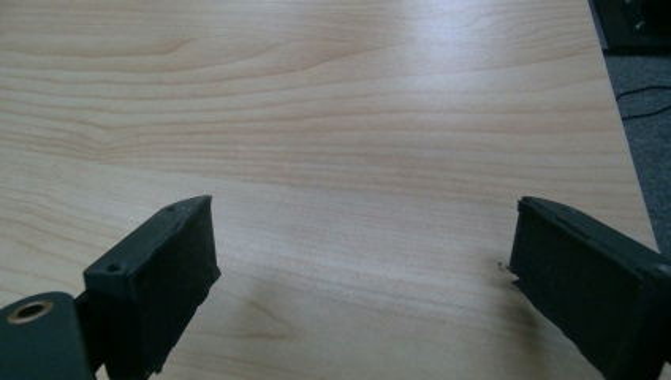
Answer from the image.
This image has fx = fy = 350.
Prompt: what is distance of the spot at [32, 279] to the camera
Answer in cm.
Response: 12.2 centimetres.

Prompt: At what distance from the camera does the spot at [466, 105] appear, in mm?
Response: 141 millimetres.

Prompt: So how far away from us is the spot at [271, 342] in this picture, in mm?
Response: 101 millimetres.

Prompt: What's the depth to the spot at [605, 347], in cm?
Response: 6.4 centimetres.

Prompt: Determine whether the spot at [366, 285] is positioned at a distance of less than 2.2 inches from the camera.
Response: No.

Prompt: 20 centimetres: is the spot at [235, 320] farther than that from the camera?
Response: No.

